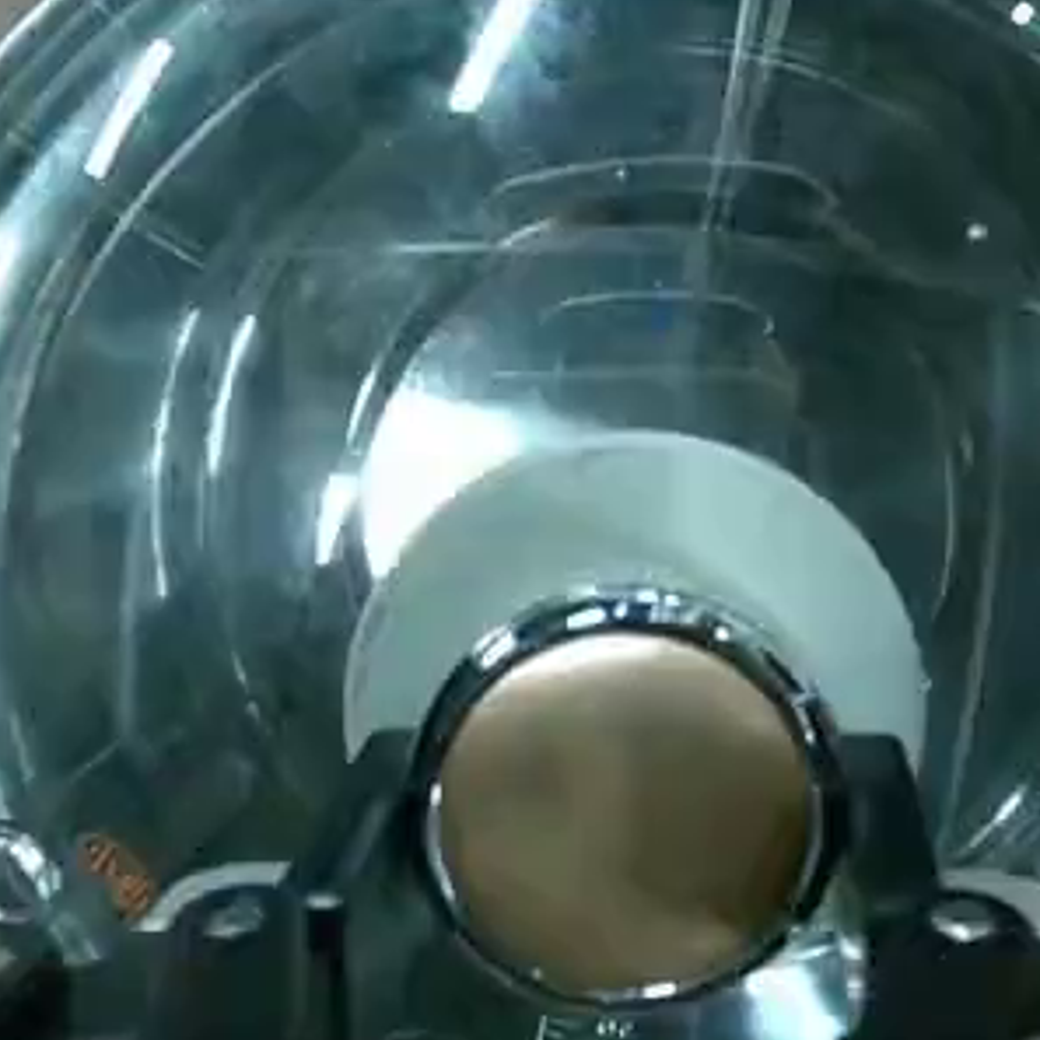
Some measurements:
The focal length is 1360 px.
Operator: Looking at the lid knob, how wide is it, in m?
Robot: About 0.037 m
